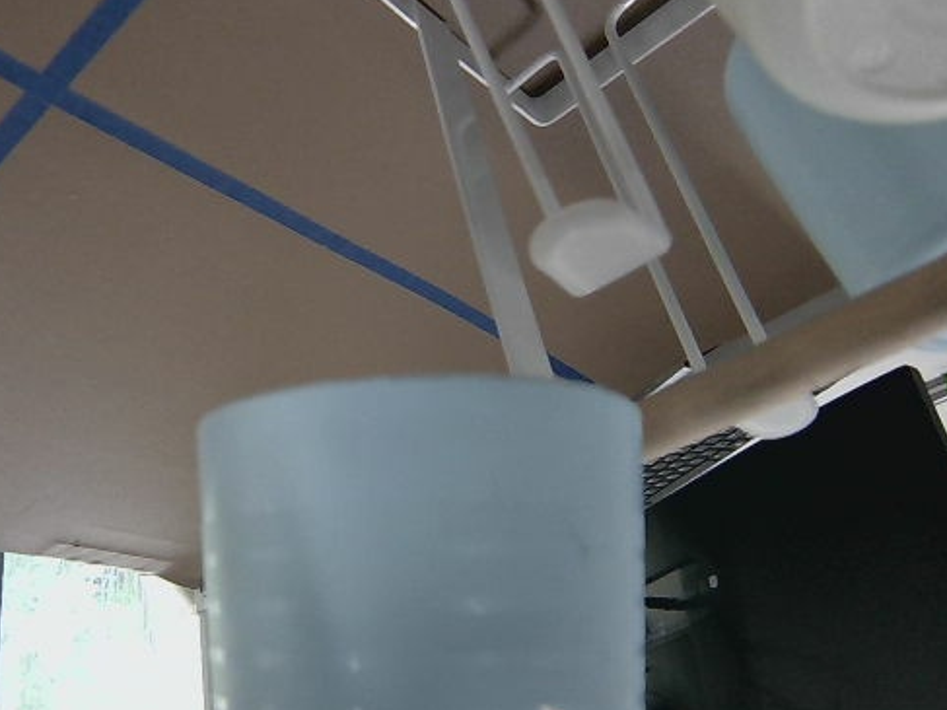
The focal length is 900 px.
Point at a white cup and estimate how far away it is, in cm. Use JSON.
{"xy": [426, 541], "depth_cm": 10.0}
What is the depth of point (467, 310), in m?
0.466
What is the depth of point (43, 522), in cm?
62.0
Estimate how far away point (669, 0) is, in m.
0.311
